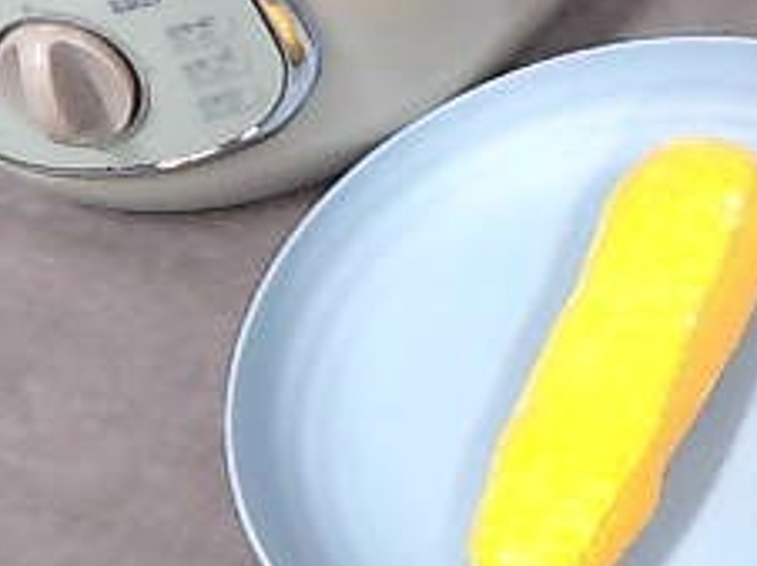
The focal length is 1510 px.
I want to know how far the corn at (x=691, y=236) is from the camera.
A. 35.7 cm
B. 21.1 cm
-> A
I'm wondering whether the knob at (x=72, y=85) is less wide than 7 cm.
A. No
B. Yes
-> B
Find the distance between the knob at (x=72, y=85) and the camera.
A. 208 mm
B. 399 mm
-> B
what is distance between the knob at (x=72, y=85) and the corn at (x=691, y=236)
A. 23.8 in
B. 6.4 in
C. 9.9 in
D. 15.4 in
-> B
